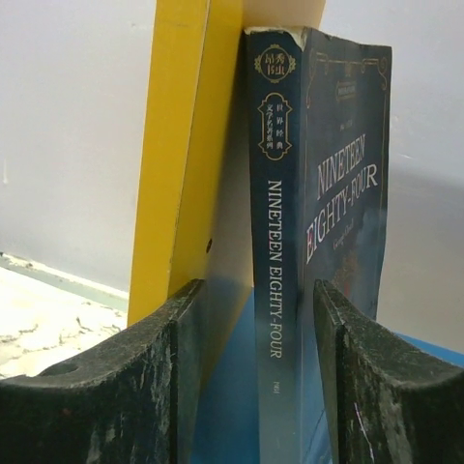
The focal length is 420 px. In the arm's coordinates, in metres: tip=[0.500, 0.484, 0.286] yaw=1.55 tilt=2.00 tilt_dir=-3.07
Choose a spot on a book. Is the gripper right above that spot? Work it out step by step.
Book: at (318, 76)
Going straight down, the gripper lands at: (258, 286)
Offset right in the picture: about 0.004 m
Offset up in the picture: about 0.009 m
Picture right, in the arm's axes = (cos(yaw), sin(yaw)) = (cos(1.55), sin(1.55)) = (0.021, 1.000)
Picture up, in the arm's axes = (-sin(yaw), cos(yaw)) = (-1.000, 0.021)
Move = offset right * picture right + offset up * picture up = 0.004 * (0.021, 1.000) + 0.009 * (-1.000, 0.021) = (-0.009, 0.004) m
New position = tip + move = (0.500, 0.484) + (-0.009, 0.004) = (0.491, 0.488) m
Length of the move = sqrt((-0.009)^2 + 0.004^2) = 0.010 m
Lined up (within 0.02 m)? 0.010 < 0.02, so yes
